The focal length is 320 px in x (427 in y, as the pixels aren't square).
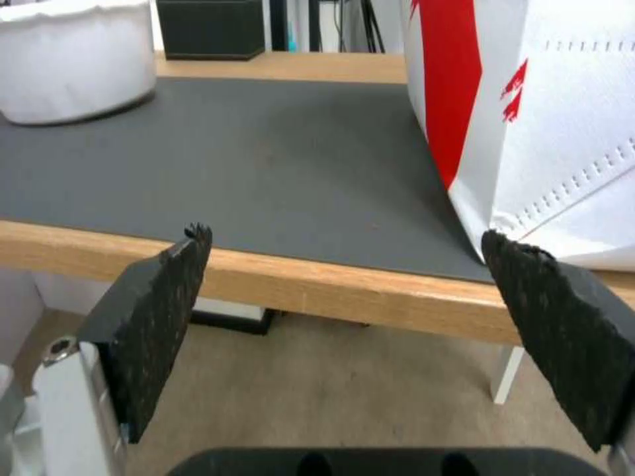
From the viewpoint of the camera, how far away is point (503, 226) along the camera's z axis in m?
0.210

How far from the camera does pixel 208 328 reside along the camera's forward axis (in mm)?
1254

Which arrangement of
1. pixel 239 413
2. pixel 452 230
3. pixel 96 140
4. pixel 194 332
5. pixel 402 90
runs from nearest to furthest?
pixel 452 230 < pixel 96 140 < pixel 402 90 < pixel 239 413 < pixel 194 332

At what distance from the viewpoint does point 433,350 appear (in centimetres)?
117.5

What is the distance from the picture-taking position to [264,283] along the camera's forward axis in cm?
24.2

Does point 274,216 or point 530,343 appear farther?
point 274,216

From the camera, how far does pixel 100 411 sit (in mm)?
65

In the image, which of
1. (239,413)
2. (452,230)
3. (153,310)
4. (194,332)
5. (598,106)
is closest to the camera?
(153,310)

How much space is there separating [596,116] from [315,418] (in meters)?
0.973

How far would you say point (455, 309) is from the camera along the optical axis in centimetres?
22.1

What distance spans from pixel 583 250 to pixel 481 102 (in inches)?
3.91

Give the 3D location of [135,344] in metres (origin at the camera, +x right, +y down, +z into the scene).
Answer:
(-0.045, 0.020, 0.079)

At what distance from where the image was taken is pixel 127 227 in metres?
0.268

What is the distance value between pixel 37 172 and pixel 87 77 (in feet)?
0.375

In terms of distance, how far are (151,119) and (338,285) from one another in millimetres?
356

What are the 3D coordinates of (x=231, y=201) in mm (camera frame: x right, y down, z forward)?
(-79, -24, 291)

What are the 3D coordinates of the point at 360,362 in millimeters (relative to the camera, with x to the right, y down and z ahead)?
(148, 332, 1142)

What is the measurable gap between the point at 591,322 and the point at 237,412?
1.084m

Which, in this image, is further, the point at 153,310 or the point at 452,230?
the point at 452,230

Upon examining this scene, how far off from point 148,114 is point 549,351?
503mm

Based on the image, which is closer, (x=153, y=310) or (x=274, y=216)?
(x=153, y=310)

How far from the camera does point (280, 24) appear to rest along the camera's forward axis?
35.66 inches

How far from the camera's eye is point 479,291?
8.63 inches
